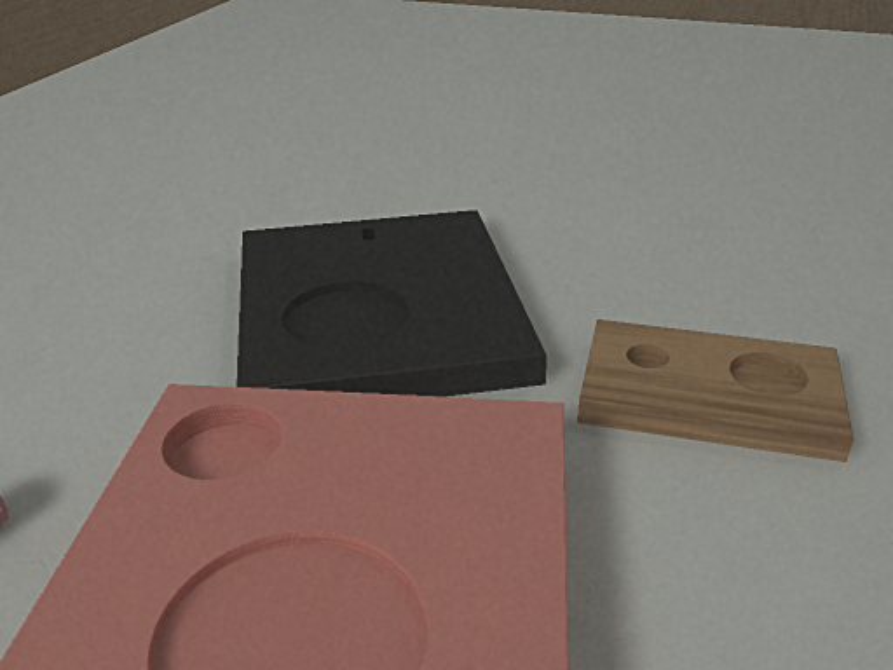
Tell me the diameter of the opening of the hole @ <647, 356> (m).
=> ~0.012 m
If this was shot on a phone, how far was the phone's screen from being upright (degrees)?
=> ~33 degrees
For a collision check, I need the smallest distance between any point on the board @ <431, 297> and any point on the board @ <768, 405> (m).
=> ~0.011 m
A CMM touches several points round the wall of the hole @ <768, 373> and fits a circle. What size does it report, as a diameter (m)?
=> ~0.021 m
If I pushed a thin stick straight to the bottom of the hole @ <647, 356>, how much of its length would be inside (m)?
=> ~0.006 m
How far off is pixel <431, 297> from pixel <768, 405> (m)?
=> ~0.105 m
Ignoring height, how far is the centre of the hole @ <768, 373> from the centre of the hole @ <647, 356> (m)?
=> ~0.033 m
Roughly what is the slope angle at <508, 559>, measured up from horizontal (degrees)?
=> ~0 degrees
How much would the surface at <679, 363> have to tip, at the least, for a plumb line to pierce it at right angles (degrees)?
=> ~1 degree
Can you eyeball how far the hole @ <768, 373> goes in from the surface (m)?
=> ~0.005 m
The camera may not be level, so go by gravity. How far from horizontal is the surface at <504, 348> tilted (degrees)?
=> ~0 degrees
